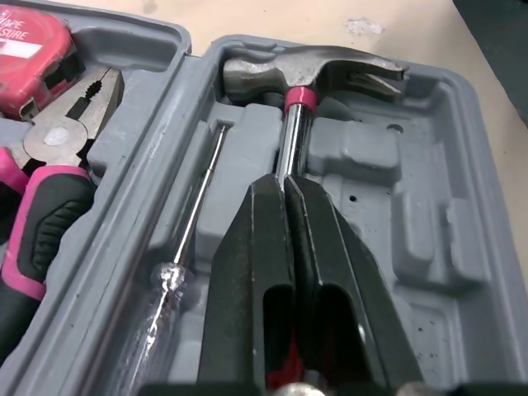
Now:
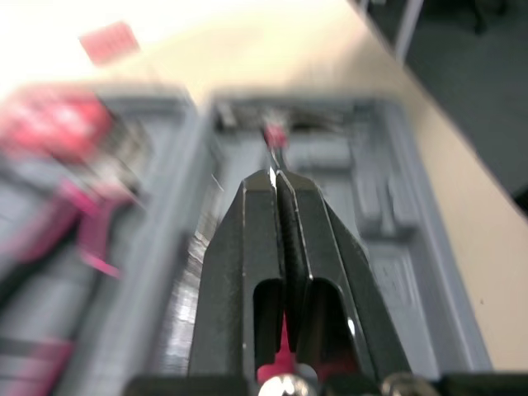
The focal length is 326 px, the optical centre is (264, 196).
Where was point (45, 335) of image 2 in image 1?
out of view
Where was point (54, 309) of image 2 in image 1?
out of view
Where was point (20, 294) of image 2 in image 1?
out of view
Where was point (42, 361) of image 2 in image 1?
out of view
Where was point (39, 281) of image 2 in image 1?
out of view
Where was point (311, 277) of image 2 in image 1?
on the gripper
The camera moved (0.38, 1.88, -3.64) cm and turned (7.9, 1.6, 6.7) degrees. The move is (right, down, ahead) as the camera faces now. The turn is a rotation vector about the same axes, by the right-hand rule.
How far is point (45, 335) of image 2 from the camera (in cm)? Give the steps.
In image 1: out of view, so can't triangulate
Depth: about 12.2 cm
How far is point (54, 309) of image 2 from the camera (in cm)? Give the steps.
In image 1: out of view, so can't triangulate
Depth: about 12.9 cm
